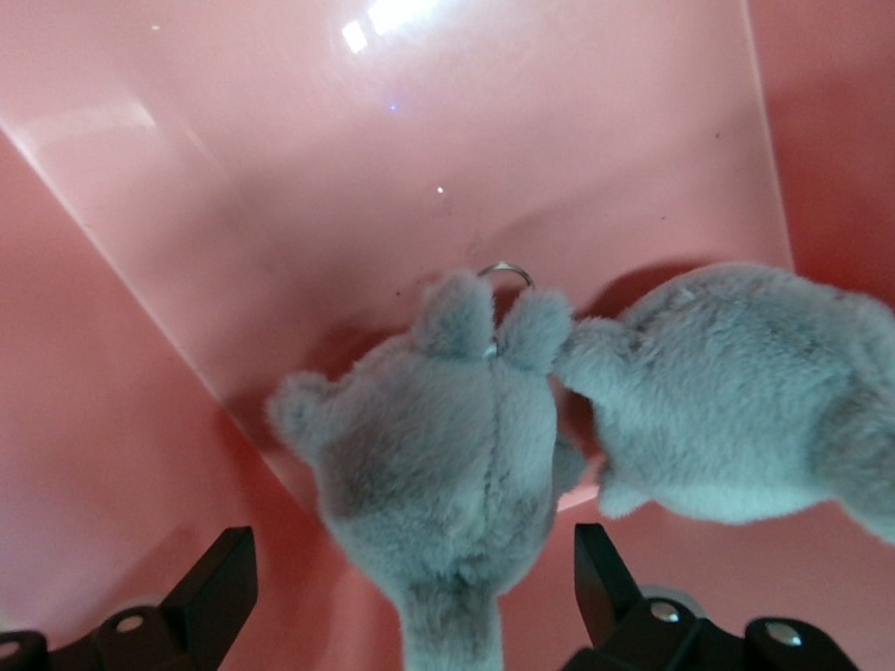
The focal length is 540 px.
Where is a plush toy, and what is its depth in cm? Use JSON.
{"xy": [741, 387], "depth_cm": 14.3}
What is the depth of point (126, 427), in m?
0.165
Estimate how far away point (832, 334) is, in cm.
14.0
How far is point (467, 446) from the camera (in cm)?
15.2
